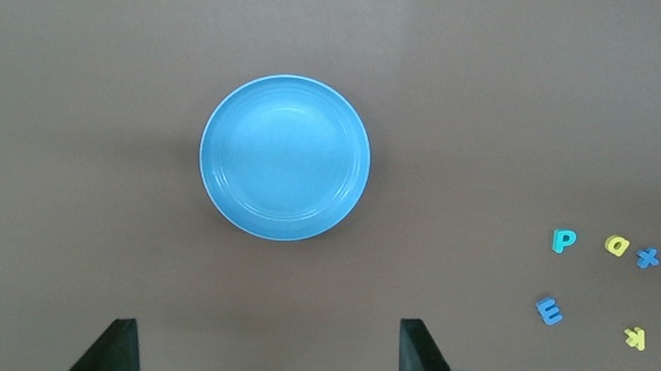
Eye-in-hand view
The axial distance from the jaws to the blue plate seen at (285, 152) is 14.7 inches.
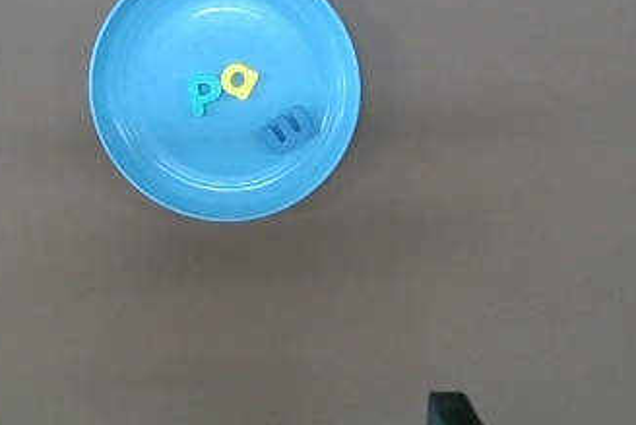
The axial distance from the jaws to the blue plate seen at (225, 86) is 15.9 inches.
